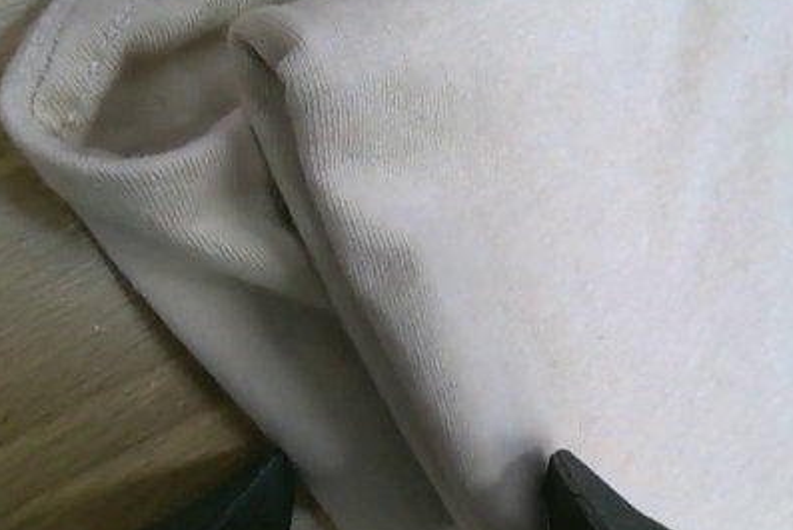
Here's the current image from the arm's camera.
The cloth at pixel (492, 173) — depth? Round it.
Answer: 13 centimetres.
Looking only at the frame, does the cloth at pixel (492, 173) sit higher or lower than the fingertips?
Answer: Higher.
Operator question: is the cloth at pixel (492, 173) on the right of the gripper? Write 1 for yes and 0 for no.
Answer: 1
